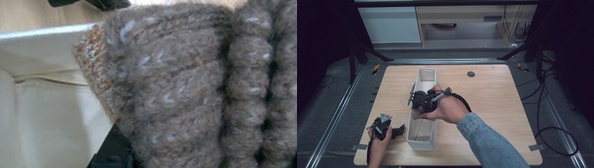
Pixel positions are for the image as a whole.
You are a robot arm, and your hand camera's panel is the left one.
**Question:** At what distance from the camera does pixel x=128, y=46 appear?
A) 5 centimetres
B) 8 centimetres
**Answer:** B) 8 centimetres

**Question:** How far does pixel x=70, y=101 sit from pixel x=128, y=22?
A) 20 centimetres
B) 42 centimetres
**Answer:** A) 20 centimetres

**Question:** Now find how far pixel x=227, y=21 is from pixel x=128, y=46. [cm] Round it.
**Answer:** 3 centimetres.

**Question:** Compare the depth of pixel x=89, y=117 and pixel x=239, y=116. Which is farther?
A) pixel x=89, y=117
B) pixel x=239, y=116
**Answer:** A) pixel x=89, y=117

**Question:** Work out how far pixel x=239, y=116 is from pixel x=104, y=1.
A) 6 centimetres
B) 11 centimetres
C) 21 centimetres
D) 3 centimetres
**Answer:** C) 21 centimetres

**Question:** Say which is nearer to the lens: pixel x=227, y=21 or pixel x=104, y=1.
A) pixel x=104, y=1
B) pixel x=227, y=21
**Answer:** B) pixel x=227, y=21

